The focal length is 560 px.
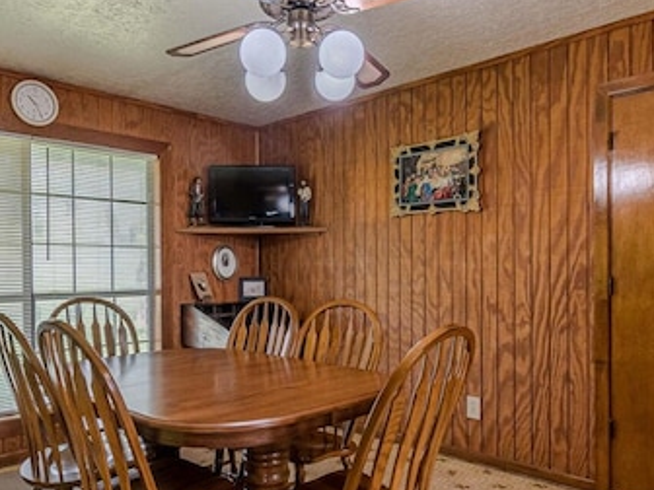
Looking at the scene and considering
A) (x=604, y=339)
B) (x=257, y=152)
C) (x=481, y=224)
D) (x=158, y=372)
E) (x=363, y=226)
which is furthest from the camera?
(x=257, y=152)

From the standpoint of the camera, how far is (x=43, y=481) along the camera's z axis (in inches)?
75.6

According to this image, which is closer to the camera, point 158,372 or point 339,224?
point 158,372

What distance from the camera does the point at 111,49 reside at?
10.1ft

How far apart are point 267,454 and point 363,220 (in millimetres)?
2317

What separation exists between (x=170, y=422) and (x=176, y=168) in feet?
9.56

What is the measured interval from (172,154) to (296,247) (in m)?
1.15

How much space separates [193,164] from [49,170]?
1.01m

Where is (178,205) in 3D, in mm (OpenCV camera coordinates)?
(-1095, -285, 4175)

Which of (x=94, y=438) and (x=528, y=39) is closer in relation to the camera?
(x=94, y=438)

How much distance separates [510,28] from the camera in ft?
9.30

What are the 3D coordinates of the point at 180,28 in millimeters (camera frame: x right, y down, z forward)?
(-712, -1046, 2799)

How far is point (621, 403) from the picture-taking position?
2713 millimetres

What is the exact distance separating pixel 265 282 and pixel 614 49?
9.52 ft

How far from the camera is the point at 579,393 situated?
285cm

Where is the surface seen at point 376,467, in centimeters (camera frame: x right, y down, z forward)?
(13, 57, 140)

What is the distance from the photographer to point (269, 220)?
13.7 ft

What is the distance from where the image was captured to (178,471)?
76.9 inches

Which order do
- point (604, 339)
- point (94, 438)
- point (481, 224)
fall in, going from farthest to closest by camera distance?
point (481, 224) → point (604, 339) → point (94, 438)

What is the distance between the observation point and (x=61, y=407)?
1.66m

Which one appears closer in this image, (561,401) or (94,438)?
(94,438)

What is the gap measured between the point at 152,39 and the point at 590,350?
2730 mm

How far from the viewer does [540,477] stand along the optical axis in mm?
2970
